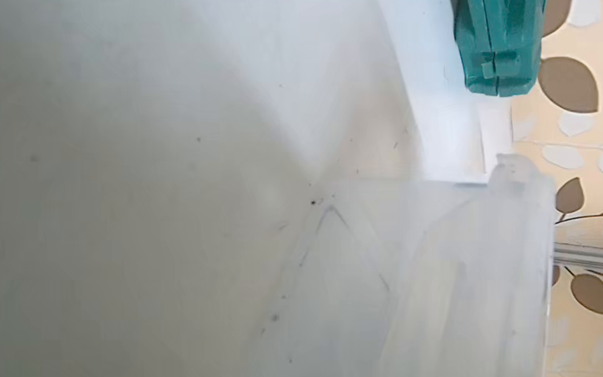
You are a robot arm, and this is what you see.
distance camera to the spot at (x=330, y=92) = 6 inches
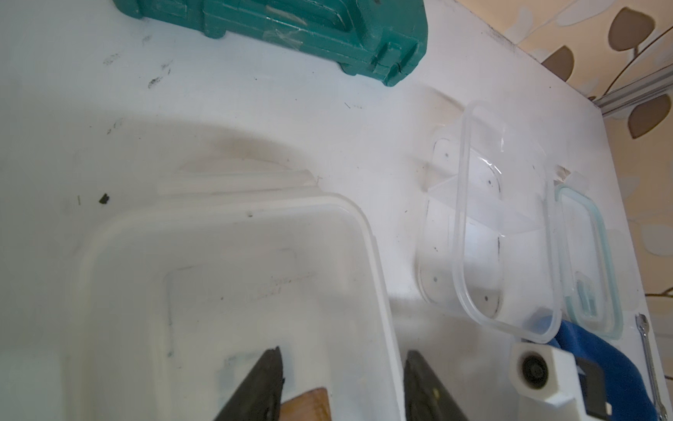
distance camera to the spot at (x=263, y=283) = 7 inches
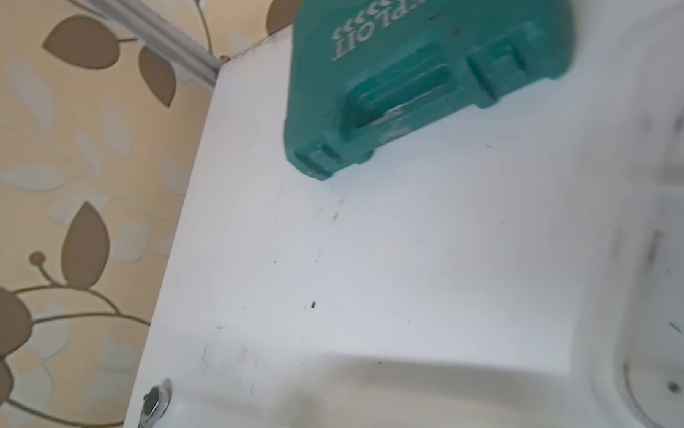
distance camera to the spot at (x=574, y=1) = 12 inches
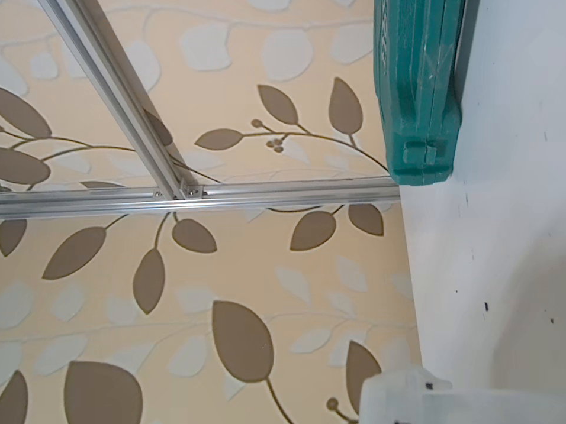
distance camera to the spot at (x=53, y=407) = 26 inches
